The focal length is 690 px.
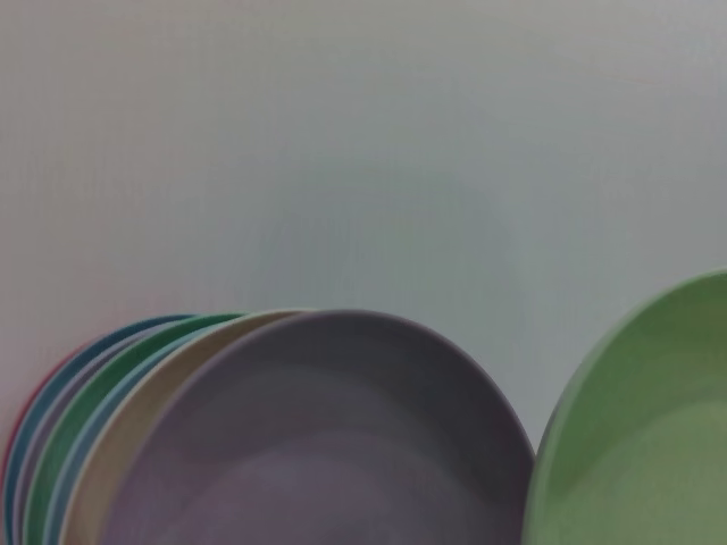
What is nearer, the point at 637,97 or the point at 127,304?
the point at 127,304

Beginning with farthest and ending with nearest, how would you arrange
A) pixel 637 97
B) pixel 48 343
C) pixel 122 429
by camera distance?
pixel 637 97, pixel 48 343, pixel 122 429

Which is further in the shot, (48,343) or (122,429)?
(48,343)

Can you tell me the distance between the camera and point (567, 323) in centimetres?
51.5

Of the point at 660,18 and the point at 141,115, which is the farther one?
the point at 660,18

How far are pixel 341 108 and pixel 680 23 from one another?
293 mm

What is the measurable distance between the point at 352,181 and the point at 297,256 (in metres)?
0.066

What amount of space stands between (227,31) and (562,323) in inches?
12.31

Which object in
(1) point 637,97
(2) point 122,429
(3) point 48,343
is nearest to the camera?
(2) point 122,429

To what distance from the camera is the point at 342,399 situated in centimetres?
30.7

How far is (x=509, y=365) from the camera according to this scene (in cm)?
50.1

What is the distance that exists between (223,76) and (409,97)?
0.130m

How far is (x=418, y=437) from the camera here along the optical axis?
31.8 cm

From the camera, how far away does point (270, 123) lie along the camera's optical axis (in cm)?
46.2

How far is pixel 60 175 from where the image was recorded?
0.420 m

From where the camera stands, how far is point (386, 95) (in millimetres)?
486

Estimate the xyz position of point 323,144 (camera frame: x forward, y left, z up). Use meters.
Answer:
(0.471, 0.022, 0.089)

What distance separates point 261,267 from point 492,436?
0.204 m

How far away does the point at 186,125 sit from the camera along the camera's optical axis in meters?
0.447

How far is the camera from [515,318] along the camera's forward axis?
0.504m

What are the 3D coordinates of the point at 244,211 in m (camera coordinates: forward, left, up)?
(0.454, 0.073, 0.042)

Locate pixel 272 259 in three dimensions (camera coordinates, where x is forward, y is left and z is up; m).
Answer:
(0.457, 0.055, 0.011)

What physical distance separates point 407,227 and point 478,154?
0.078m
